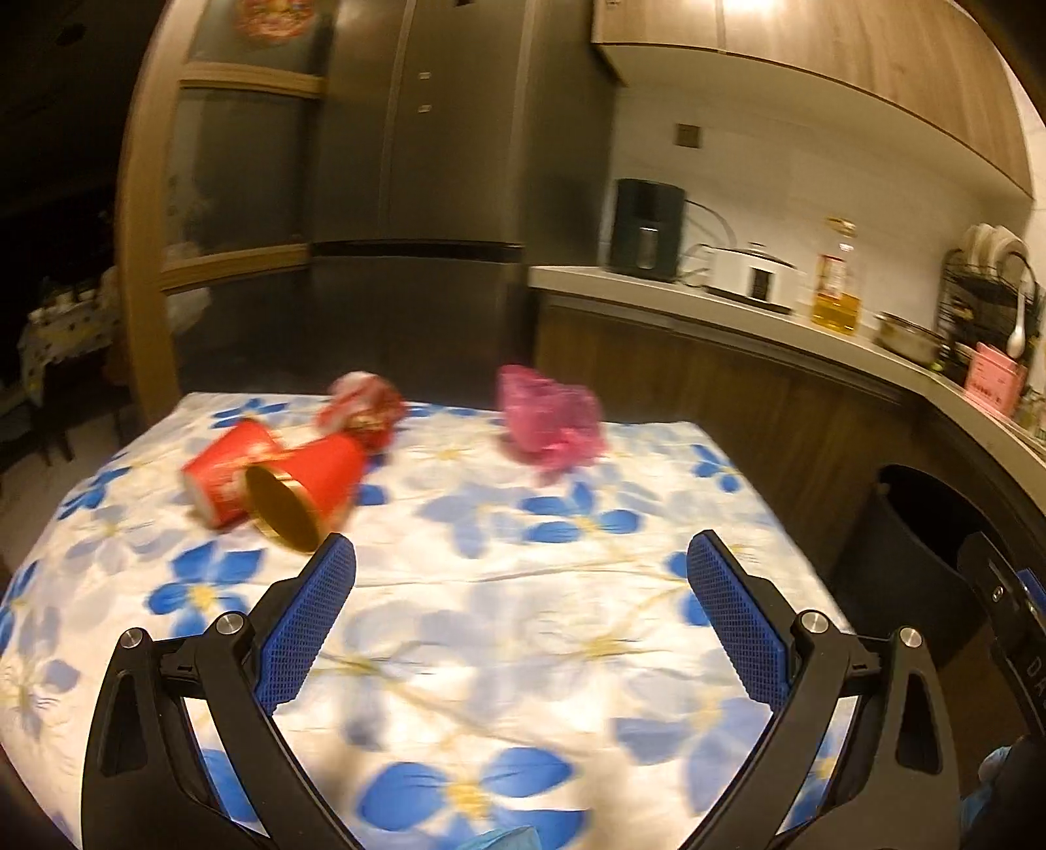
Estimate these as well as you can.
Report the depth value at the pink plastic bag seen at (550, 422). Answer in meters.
~0.378 meters.
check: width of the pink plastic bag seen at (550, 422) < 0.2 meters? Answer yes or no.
Yes.
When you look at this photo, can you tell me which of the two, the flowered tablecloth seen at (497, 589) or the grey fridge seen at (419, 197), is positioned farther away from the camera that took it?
The grey fridge.
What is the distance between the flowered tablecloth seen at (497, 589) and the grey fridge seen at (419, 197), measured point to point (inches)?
~35.1 inches.
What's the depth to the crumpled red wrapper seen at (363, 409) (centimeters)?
~35.0 centimeters.
